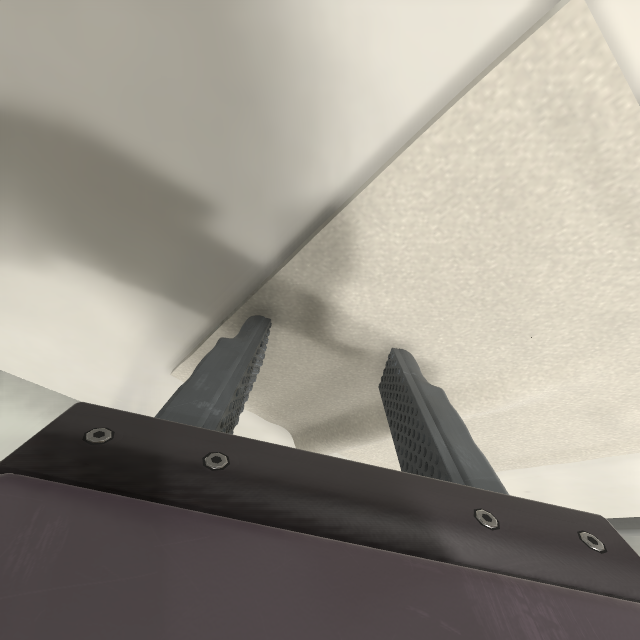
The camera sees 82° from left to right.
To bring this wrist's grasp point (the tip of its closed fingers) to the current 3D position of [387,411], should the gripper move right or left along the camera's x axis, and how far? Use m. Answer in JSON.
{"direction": "right", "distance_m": 0.027}

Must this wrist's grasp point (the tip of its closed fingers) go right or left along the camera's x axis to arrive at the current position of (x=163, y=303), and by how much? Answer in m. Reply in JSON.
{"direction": "left", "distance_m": 0.088}

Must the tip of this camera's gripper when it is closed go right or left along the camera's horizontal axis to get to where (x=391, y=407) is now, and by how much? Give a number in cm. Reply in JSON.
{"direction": "right", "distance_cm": 2.7}

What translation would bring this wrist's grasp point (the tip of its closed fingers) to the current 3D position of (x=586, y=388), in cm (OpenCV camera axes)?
(13.8, 1.9, 0.8)

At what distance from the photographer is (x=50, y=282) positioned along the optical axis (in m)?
0.200

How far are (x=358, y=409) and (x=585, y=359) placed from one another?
132 millimetres

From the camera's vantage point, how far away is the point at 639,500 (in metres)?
0.312

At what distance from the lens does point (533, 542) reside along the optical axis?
6.4 cm

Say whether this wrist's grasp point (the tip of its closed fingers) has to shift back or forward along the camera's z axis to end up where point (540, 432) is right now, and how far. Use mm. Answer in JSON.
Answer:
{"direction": "forward", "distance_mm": 53}

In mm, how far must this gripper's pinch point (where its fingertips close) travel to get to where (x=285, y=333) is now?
27

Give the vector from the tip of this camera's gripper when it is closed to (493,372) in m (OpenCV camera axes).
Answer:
(0.089, 0.011, 0.010)

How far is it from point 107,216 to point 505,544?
0.176 meters

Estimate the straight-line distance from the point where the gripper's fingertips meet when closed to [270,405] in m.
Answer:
0.103

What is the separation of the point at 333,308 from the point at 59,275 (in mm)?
147

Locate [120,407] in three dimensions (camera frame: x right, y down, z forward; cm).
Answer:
(-17.9, 7.9, 32.8)

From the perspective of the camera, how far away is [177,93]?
114 millimetres

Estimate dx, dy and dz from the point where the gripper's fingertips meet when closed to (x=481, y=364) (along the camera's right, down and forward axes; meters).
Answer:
(0.081, 0.006, 0.007)

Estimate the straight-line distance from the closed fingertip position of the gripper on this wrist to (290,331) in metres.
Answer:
0.024

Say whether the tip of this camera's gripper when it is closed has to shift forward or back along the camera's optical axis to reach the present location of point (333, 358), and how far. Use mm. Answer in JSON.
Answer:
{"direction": "forward", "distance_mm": 23}

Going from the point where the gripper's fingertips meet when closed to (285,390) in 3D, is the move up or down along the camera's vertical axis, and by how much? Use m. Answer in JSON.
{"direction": "down", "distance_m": 0.030}
